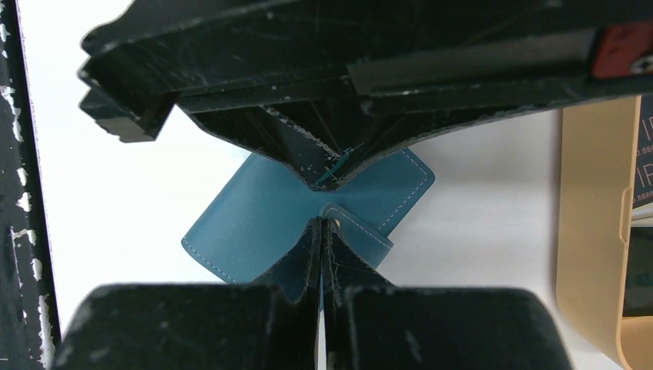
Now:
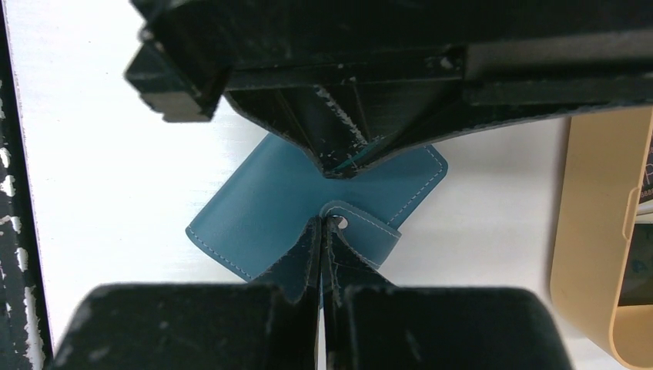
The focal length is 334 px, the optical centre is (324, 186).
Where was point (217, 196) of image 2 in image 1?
[210, 208]
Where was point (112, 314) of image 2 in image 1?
on the gripper
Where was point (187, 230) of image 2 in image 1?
[182, 240]
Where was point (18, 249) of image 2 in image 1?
[34, 260]
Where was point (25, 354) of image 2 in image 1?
[39, 360]
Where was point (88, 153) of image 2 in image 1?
[93, 170]
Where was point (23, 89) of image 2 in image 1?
[38, 115]
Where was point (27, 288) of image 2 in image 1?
[41, 296]
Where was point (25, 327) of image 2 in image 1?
[39, 333]
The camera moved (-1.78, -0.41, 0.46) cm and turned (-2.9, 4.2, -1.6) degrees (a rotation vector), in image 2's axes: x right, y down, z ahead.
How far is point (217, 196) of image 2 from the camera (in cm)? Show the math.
In image 1: (210, 208)
Lens distortion: small
With the camera's turn undone = (210, 208) rotated by (2.9, -4.2, 1.6) degrees = (182, 188)
Disparity in x = 182 − 217 = -35 px
Pixels from centre = 182 − 324 = -142 px
Depth = (focal length × move right − pixels from centre × move ahead) / disparity = (334 × (-1.78) − (-142) × 0.46) / (-35) = (-594.52 − (-65.32)) / (-35) = -529.2 / (-35) = 15.1 cm
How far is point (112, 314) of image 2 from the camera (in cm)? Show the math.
In image 1: it moves with the camera, so can't triangulate
Depth by eye ≈ 3.2 cm
